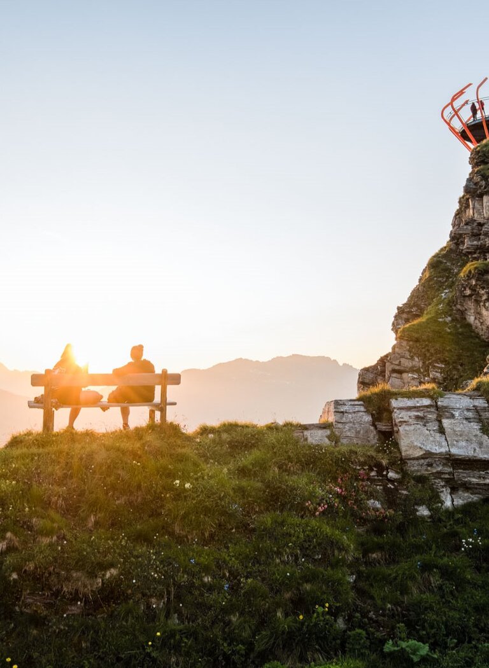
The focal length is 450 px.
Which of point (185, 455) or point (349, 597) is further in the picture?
point (185, 455)

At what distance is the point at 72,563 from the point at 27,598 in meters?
0.88

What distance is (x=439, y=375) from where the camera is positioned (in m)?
29.2

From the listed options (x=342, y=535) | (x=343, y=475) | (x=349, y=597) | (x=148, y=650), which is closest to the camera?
(x=148, y=650)

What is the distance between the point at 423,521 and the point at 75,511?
806 centimetres

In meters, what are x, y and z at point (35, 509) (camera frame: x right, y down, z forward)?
(-4.50, 3.79, 9.70)

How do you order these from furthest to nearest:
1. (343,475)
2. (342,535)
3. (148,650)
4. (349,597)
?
(343,475) > (342,535) > (349,597) > (148,650)

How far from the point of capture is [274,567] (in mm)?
8750

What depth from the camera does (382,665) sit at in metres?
6.73

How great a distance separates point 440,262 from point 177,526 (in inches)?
1547

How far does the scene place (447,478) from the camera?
470 inches

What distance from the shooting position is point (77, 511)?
1007 centimetres

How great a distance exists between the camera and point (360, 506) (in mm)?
11133

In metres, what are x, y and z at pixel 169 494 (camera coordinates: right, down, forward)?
(-1.80, 3.81, 10.71)

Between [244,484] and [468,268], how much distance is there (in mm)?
27788

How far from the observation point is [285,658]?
701cm

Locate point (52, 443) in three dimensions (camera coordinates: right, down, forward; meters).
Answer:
(-5.38, 3.06, 12.61)

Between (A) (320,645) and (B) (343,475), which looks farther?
(B) (343,475)

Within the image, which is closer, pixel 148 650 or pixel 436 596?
pixel 148 650

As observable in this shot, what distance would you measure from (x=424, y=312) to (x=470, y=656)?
34560 millimetres

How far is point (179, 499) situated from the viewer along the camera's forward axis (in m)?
10.6

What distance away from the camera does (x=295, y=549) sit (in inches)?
364

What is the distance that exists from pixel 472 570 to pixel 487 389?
24.0 feet
